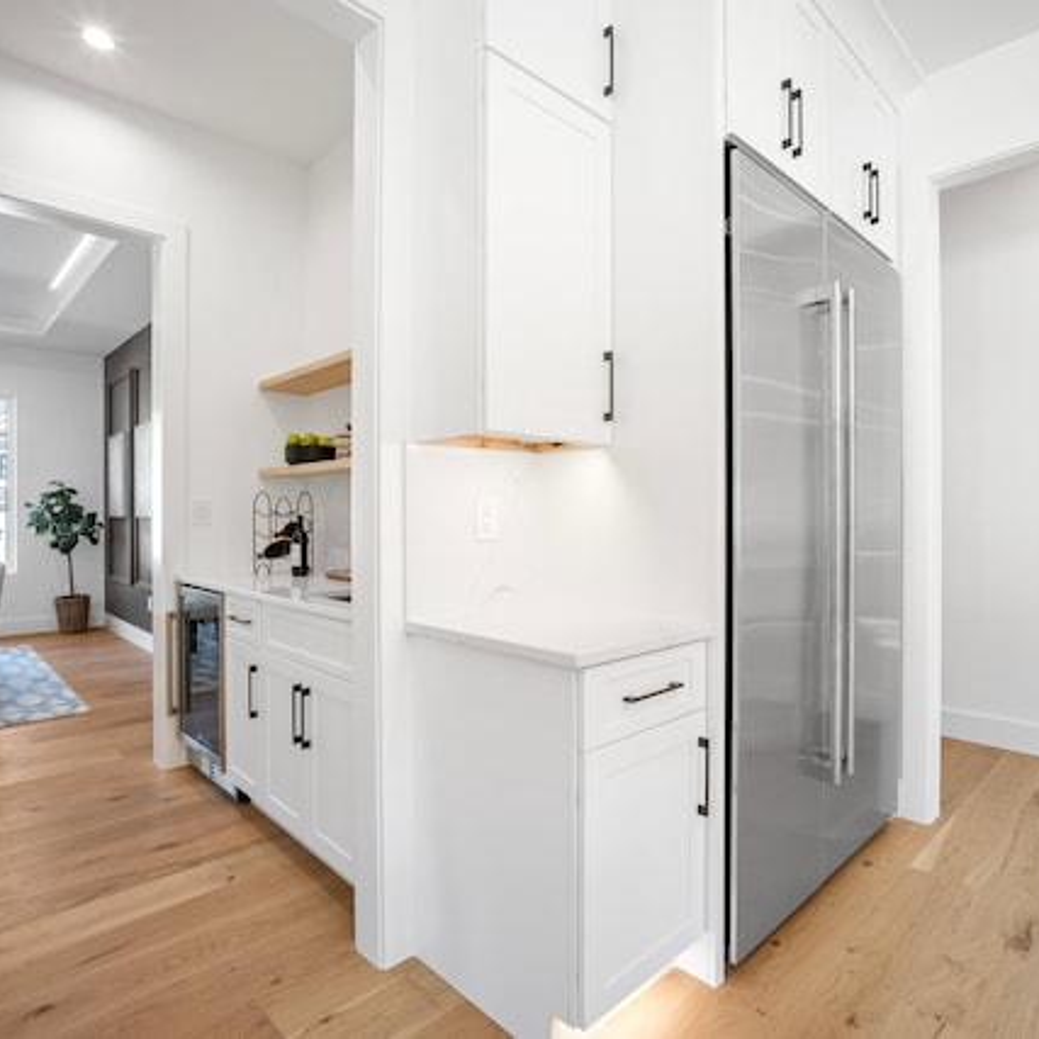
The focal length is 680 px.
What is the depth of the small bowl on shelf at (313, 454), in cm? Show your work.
Edges: (284, 455), (336, 450)
Real size: about 22.7 cm
Apparent size = sqrt((336 - 284)^2 + (455 - 450)^2) = 52 px
Depth = focal length * real size / apparent size = 680 * 22.7 / 52 = 296.8 cm
